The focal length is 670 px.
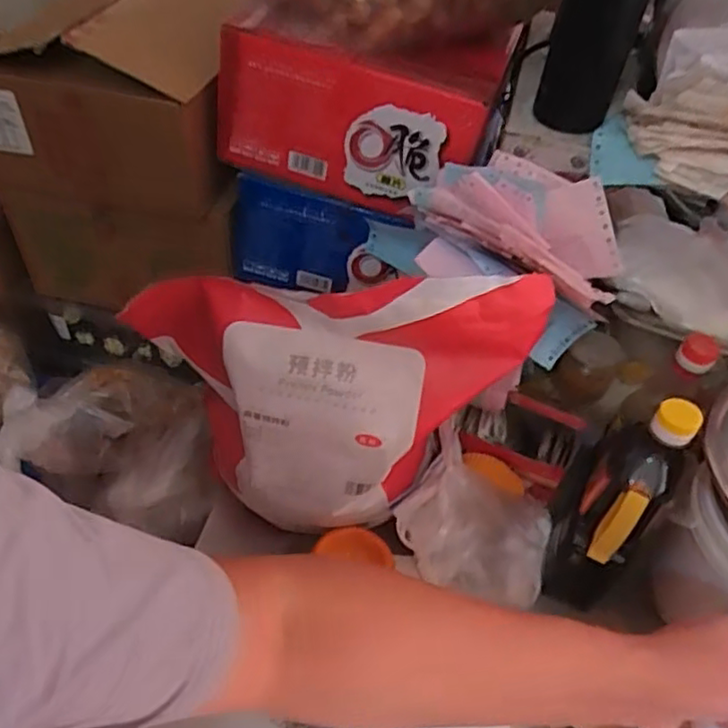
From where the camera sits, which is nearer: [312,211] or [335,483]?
[335,483]

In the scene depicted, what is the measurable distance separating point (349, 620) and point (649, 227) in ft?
1.848

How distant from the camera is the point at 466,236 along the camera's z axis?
58.8cm

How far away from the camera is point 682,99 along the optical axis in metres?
0.545

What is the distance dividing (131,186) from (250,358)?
0.335 meters

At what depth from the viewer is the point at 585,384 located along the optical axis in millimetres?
785

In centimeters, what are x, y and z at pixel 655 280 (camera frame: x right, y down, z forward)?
(30.7, -8.8, 71.9)

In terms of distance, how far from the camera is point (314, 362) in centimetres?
52.1

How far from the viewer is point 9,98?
67.9 centimetres

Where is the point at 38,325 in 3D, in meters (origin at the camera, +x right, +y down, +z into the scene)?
(-0.463, -0.055, 0.929)

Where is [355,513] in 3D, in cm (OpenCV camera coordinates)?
(-0.9, 13.8, 61.6)

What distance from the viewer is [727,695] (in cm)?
40.1

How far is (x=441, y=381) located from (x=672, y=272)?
339 millimetres

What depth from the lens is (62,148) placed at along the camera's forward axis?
27.96 inches

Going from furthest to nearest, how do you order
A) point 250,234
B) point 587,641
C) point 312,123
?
point 250,234, point 312,123, point 587,641

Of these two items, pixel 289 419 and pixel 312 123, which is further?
pixel 312 123

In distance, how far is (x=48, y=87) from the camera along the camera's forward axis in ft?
2.190

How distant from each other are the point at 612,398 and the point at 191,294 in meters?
0.520

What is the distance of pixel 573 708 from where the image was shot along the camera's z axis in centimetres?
40.8

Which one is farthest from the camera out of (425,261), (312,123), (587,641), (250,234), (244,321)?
(250,234)

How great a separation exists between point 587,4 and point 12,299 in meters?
0.767

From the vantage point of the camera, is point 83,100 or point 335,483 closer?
point 335,483

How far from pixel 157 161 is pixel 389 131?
0.252 m
